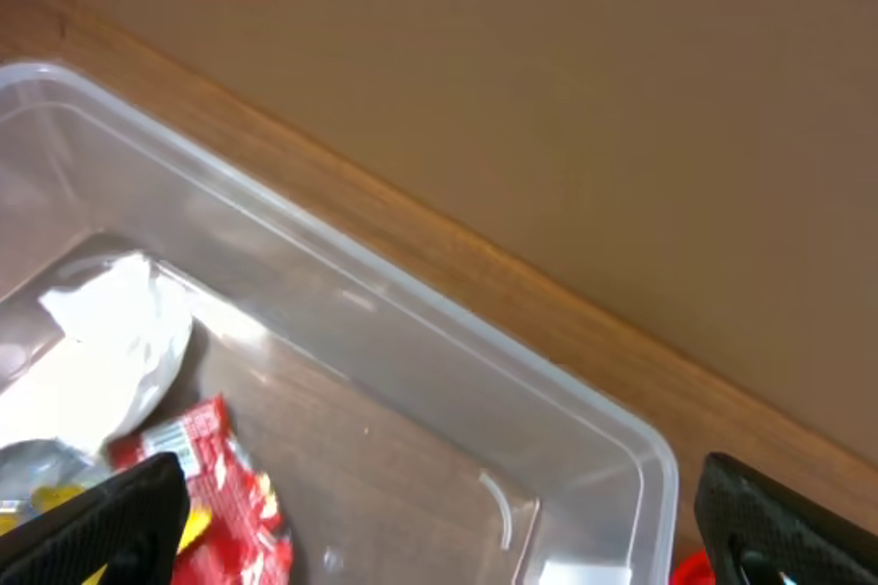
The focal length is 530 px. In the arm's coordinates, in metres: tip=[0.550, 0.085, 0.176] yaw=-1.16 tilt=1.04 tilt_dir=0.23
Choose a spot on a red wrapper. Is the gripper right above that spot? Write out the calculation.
Red wrapper: at (241, 553)
Spot straight below the gripper: (324, 563)
Offset right in the picture ≈ -0.037 m
Offset up in the picture ≈ 0.001 m
Picture right, in the arm's axes = (cos(yaw), sin(yaw)) = (cos(-1.16), sin(-1.16)) = (0.399, -0.917)
Picture up, in the arm's axes = (-sin(yaw), cos(yaw)) = (0.917, 0.399)
Move = offset right × picture right + offset up × picture up = -0.037 × (0.399, -0.917) + 0.001 × (0.917, 0.399) = (-0.014, 0.034) m
Goal = tip + move = (0.550, 0.085) + (-0.014, 0.034) = (0.536, 0.119) m
Distance to move = √((-0.014)² + 0.034²) = 0.037 m
Lined up (within 0.02 m)? 0.037 ≥ 0.02, so no
